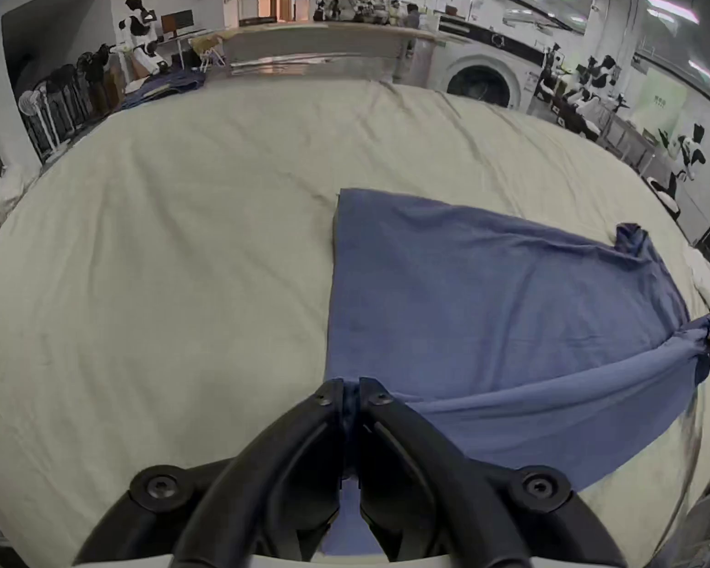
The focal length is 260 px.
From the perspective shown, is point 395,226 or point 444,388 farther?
point 395,226

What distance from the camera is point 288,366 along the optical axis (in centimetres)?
16.6

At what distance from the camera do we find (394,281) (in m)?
0.21

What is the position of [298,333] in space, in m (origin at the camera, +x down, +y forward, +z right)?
(0.035, 0.179, -0.039)

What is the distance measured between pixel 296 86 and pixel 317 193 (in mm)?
444

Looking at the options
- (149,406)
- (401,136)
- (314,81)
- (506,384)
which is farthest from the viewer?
(314,81)

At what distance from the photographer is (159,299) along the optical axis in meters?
0.17

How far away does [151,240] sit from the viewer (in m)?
0.20

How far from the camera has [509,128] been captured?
0.48 m

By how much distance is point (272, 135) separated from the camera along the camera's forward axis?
0.32 meters

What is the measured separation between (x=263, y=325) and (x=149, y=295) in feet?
0.35

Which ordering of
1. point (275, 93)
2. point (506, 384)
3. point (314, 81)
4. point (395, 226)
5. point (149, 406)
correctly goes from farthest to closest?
1. point (314, 81)
2. point (275, 93)
3. point (395, 226)
4. point (506, 384)
5. point (149, 406)

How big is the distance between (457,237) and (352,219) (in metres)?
0.10

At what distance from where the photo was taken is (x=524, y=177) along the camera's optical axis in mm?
344

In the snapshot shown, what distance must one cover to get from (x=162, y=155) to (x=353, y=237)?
0.32m

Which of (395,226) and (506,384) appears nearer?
(506,384)

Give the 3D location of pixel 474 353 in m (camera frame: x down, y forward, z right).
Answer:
(0.054, 0.183, 0.091)

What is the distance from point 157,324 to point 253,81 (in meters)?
0.67

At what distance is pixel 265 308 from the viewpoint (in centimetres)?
18.5

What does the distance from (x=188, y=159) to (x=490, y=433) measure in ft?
1.44

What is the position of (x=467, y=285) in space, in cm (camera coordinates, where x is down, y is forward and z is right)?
(0.2, 21.6, 9.9)

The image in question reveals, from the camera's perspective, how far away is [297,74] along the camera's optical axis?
57.3 centimetres
